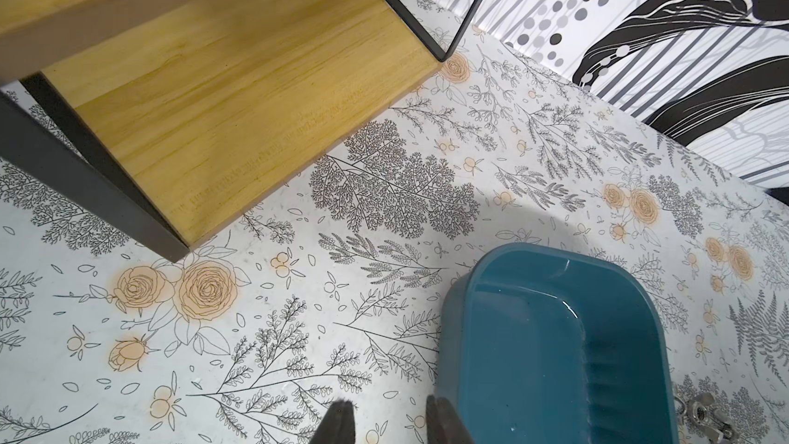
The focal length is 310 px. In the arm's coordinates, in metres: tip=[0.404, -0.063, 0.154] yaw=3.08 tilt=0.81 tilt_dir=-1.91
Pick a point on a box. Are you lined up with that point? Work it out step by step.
Box: at (561, 340)
Where the gripper would land, going straight down: (332, 369)
Offset right in the picture ~ 0.197 m
Offset up in the picture ~ 0.018 m
Picture right, in the arm's axes = (cos(yaw), sin(yaw)) = (cos(3.08), sin(3.08)) = (-0.998, 0.062)
Picture up, in the arm's axes = (-sin(yaw), cos(yaw)) = (-0.062, -0.998)
Move = offset right * picture right + offset up * picture up = 0.197 * (-0.998, 0.062) + 0.018 * (-0.062, -0.998) = (-0.198, -0.006) m
Target = tip + move = (0.404, -0.063) + (-0.198, -0.006) = (0.206, -0.069) m
Length of the move = sqrt((-0.198)**2 + (-0.006)**2) = 0.198 m
Lined up (within 0.02 m)? 0.198 >= 0.02, so no
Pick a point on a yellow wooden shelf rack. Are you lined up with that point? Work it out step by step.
Yellow wooden shelf rack: at (233, 99)
Where the gripper would land, going straight down: (332, 369)
Offset right in the picture ~ -0.088 m
Offset up in the picture ~ 0.189 m
Picture right, in the arm's axes = (cos(yaw), sin(yaw)) = (cos(3.08), sin(3.08)) = (-0.998, 0.062)
Picture up, in the arm's axes = (-sin(yaw), cos(yaw)) = (-0.062, -0.998)
Move = offset right * picture right + offset up * picture up = -0.088 * (-0.998, 0.062) + 0.189 * (-0.062, -0.998) = (0.076, -0.194) m
Target = tip + move = (0.404, -0.063) + (0.076, -0.194) = (0.480, -0.257) m
Length of the move = sqrt(0.076**2 + (-0.194)**2) = 0.208 m
Lined up (within 0.02 m)? 0.208 >= 0.02, so no
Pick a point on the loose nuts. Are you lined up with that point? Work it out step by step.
Loose nuts: at (705, 417)
Where the gripper would land, going straight down: (332, 369)
Offset right in the picture ~ 0.353 m
Offset up in the picture ~ -0.049 m
Picture right, in the arm's axes = (cos(yaw), sin(yaw)) = (cos(3.08), sin(3.08)) = (-0.998, 0.062)
Picture up, in the arm's axes = (-sin(yaw), cos(yaw)) = (-0.062, -0.998)
Move = offset right * picture right + offset up * picture up = 0.353 * (-0.998, 0.062) + (-0.049) * (-0.062, -0.998) = (-0.349, 0.071) m
Target = tip + move = (0.404, -0.063) + (-0.349, 0.071) = (0.055, 0.008) m
Length of the move = sqrt((-0.349)**2 + 0.071**2) = 0.356 m
Lined up (within 0.02 m)? 0.356 >= 0.02, so no
